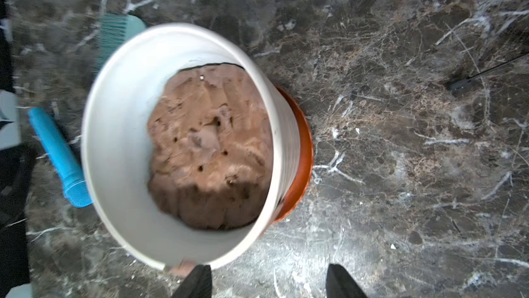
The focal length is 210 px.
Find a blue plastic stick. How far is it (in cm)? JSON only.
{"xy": [66, 164], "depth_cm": 42.0}
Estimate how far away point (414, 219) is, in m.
0.29
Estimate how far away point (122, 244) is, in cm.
20.3
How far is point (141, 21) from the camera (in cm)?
38.6
